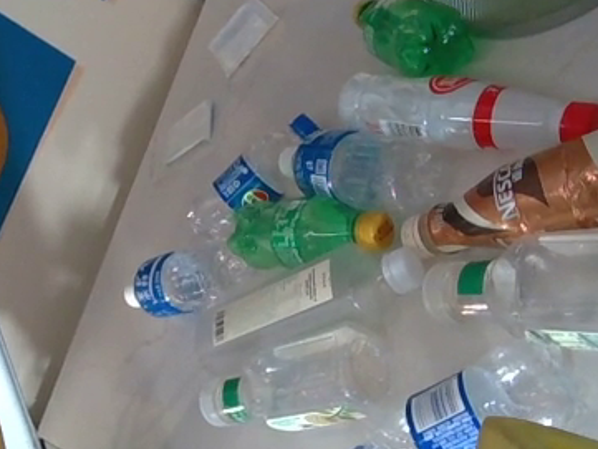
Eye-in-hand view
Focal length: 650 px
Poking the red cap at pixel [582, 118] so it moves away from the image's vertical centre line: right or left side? left
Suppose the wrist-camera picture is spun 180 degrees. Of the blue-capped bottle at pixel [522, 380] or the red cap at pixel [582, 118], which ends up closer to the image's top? the blue-capped bottle
